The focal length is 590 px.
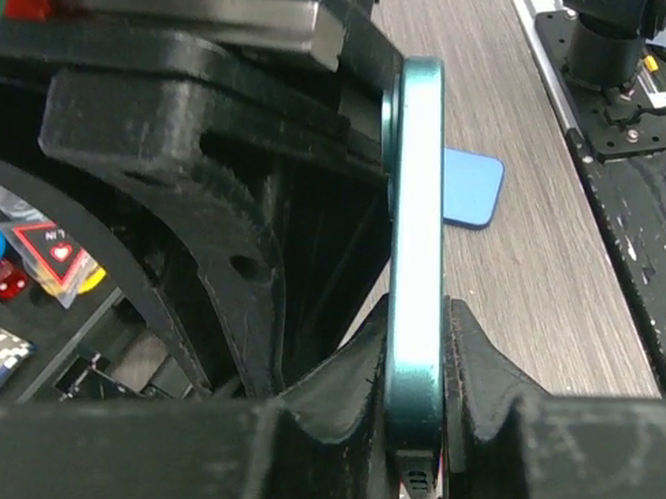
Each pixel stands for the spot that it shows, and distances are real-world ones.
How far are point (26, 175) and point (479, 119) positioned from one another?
0.451 meters

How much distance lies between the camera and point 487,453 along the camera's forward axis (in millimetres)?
44

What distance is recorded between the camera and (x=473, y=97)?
1.721 feet

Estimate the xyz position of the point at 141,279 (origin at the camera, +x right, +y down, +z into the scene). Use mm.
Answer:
(-41, 6, 137)

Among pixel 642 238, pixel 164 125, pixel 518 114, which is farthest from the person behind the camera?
pixel 518 114

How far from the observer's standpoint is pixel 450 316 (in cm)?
12.3

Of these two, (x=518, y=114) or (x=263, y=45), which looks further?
(x=518, y=114)

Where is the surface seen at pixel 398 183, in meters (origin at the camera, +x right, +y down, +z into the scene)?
(0.010, -0.010, 0.090)

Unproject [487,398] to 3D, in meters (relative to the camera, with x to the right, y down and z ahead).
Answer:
(0.022, 0.021, 0.081)

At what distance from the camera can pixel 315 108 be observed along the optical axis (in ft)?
0.340

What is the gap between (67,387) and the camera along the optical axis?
1.188 ft

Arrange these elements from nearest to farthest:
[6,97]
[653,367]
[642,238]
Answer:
[6,97] → [653,367] → [642,238]

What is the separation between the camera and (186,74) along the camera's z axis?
2.98 inches

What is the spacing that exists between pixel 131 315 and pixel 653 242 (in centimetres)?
36.9

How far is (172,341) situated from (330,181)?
0.186 ft

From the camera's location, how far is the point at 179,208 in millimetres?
98

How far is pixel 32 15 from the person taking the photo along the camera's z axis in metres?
0.089

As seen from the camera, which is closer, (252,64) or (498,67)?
(252,64)

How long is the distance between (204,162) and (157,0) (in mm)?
23

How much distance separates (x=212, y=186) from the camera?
85mm

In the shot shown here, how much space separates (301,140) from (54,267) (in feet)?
1.131

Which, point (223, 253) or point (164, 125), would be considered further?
point (223, 253)

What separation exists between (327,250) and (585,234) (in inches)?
13.45
